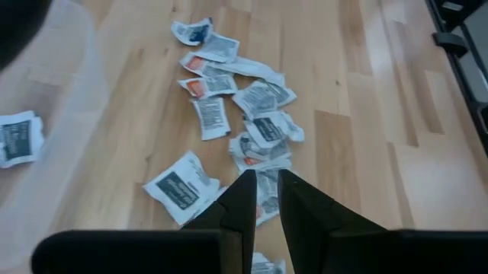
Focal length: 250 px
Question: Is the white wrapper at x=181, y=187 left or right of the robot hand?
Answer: Left.

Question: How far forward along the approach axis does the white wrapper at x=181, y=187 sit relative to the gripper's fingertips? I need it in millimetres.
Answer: 94mm.

